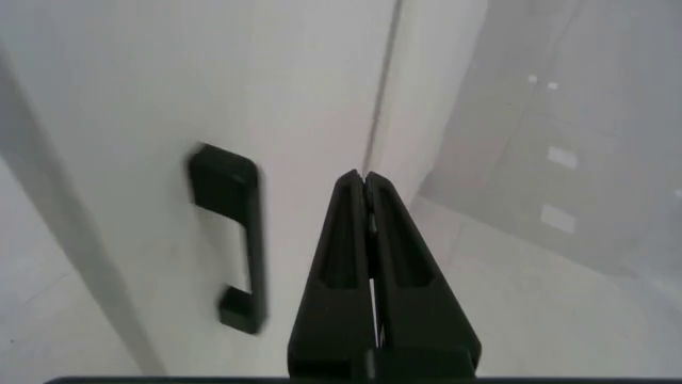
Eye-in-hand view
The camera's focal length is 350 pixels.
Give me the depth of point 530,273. 36.7 inches
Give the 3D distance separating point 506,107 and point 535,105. 2.7 inches
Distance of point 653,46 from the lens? 28.7 inches
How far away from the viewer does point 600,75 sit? 31.3 inches
